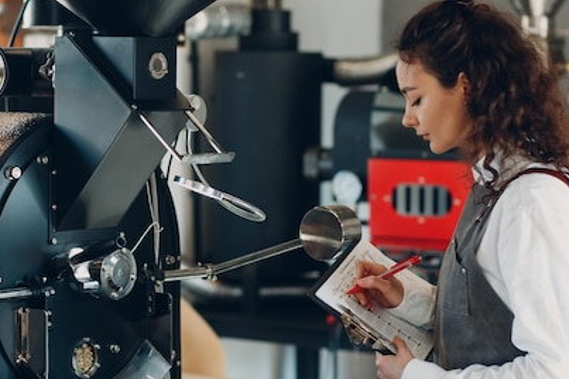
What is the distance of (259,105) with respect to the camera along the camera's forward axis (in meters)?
4.37

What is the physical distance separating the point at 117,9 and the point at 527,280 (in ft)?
2.26

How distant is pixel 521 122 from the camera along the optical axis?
2.19 metres

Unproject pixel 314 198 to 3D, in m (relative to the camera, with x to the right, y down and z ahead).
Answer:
(0.09, 0.03, 4.40)

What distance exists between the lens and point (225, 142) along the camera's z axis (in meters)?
4.38

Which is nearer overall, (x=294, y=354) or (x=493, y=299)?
(x=493, y=299)

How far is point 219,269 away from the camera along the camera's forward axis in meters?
2.21

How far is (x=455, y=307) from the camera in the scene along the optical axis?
221 cm

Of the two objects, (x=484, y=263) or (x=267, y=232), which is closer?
(x=484, y=263)

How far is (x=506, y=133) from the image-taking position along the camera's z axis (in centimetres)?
218

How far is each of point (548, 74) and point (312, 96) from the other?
222cm

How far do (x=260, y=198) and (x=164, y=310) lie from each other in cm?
208

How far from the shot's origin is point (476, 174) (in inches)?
88.0

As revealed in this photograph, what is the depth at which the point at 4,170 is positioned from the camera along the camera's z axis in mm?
2036

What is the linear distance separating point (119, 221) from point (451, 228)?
1978 mm

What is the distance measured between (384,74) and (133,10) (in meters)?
2.36

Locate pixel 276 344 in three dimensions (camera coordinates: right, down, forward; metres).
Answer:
(-0.03, 0.50, 4.66)

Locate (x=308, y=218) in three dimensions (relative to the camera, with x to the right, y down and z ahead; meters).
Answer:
(0.04, 0.04, 2.16)

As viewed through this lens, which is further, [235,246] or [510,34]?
[235,246]

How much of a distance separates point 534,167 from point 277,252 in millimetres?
402

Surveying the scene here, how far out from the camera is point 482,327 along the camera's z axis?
7.13 ft
